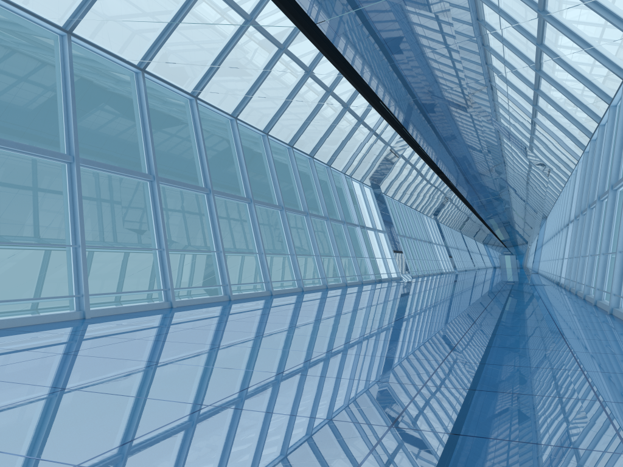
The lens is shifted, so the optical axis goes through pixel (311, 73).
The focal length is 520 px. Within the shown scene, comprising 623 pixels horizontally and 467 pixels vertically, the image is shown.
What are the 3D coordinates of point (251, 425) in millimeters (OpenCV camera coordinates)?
(-288, 1700, 2480)

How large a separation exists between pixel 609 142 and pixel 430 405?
1172 cm

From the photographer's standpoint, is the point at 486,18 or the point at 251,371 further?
the point at 486,18

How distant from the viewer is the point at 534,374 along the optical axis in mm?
3692

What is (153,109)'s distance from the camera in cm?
4687

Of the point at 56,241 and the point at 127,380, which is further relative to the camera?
the point at 56,241

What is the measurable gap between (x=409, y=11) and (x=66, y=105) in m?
5.73

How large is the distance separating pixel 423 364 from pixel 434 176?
14577mm

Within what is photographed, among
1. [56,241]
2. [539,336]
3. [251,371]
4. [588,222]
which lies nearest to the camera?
[251,371]

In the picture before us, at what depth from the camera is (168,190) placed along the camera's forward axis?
4172 cm

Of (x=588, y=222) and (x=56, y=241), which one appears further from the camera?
(x=56, y=241)

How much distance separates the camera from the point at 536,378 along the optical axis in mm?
3554

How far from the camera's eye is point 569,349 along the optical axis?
479 cm

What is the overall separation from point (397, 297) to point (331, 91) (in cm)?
555

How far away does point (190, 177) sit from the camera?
135ft

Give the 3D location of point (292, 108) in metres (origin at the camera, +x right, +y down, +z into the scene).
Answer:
(-0.43, 0.79, 11.53)

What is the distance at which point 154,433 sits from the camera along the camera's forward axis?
2.36 m

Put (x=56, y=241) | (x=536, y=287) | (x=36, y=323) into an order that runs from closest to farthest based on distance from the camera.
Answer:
1. (x=36, y=323)
2. (x=536, y=287)
3. (x=56, y=241)

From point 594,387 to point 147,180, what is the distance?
800cm

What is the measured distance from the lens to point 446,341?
521cm

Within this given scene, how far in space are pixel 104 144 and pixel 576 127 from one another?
42.4 meters

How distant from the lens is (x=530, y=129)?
13.7m

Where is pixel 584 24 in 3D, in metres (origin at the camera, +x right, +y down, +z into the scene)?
(4.23, -0.76, 7.98)
